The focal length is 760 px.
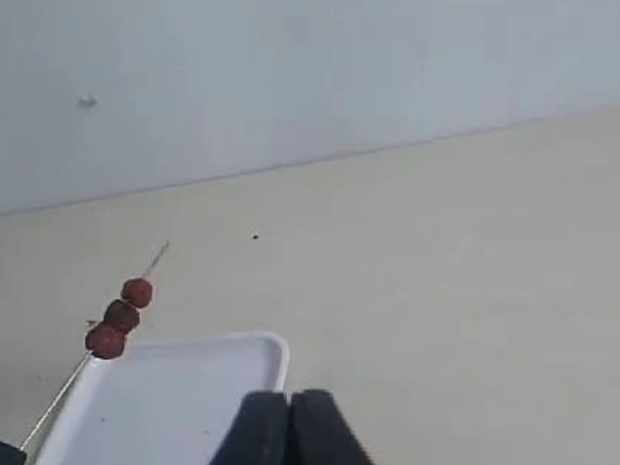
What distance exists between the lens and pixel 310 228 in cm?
72.0

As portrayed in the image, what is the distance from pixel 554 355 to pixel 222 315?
0.910 ft

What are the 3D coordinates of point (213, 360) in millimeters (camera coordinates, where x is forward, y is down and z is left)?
(623, 105, 80)

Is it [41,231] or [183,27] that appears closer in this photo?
[183,27]

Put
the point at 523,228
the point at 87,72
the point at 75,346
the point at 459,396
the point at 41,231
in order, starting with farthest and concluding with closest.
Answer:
the point at 41,231 > the point at 87,72 > the point at 75,346 > the point at 523,228 > the point at 459,396

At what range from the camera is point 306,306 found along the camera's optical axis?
2.105 feet

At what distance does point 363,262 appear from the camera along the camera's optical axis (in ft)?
2.174

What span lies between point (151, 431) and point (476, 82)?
42.8cm

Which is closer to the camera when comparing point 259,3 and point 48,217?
point 259,3

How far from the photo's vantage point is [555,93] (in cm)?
72.2

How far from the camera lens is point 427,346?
57.1 centimetres

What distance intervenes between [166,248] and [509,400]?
38.5cm

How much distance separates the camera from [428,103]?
747mm

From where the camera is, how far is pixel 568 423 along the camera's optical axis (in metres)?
0.490

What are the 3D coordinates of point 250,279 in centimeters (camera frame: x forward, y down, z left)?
(68.9, 4.3, 5.4)

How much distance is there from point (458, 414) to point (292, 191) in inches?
12.87

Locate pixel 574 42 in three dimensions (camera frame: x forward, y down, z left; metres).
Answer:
(0.685, -0.167, -0.231)

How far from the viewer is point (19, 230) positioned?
88.1 cm

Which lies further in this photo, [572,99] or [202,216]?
[202,216]

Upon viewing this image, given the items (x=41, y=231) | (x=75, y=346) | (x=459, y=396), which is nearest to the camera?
(x=459, y=396)

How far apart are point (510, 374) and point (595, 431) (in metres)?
0.068

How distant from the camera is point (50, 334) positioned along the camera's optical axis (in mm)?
715

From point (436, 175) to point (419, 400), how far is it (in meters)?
0.257
